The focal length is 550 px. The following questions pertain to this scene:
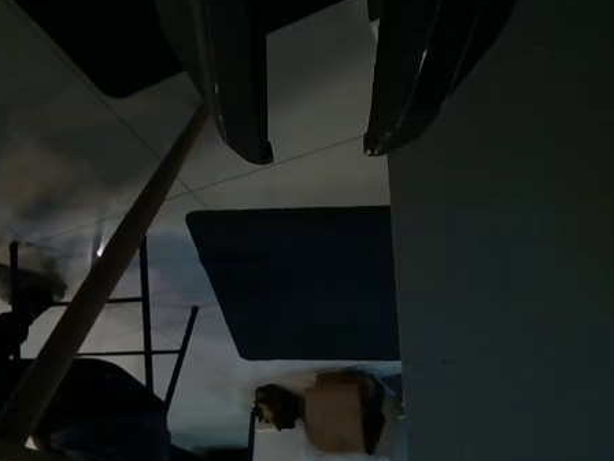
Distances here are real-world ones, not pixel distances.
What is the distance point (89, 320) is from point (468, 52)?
70.0 cm

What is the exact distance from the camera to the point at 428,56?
3.00 inches

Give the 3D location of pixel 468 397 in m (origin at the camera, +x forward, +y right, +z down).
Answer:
(0.447, 0.128, 0.133)

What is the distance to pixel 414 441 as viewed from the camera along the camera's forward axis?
0.446 meters

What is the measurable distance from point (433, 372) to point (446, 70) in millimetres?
424

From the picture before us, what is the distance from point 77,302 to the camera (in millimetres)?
702

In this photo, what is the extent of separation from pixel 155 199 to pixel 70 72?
320 mm

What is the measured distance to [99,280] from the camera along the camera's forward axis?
2.376 ft

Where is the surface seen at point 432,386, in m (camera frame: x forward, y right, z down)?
(0.464, 0.104, 0.130)

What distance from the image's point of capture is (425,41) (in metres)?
0.074

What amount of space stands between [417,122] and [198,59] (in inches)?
1.49

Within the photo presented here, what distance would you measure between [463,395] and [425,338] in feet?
0.197

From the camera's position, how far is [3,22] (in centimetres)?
86.9

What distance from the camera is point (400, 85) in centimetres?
8.5

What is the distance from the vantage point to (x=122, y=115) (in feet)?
3.404

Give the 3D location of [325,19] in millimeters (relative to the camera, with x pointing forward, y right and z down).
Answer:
(877, 28, -341)

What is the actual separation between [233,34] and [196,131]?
928mm

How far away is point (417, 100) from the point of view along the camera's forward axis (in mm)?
85
